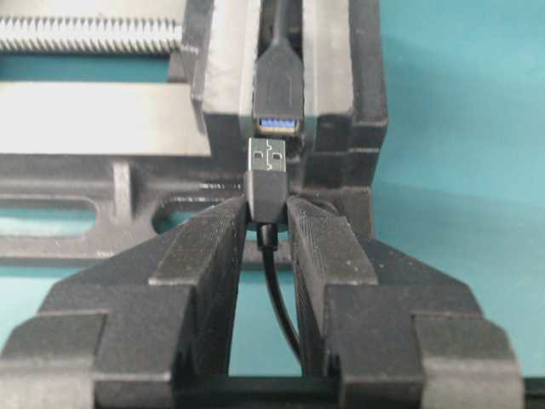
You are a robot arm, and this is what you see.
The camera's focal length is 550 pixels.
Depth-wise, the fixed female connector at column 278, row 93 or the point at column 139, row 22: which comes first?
The fixed female connector at column 278, row 93 sits closer.
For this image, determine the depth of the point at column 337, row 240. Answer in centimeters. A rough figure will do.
The camera is 11 centimeters from the point at column 337, row 240.
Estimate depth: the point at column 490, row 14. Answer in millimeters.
I'd estimate 297 millimeters.
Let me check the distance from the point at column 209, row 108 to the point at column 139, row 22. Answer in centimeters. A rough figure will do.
Approximately 7 centimeters.
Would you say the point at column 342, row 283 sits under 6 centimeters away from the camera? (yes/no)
No
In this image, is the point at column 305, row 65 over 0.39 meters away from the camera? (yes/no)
No
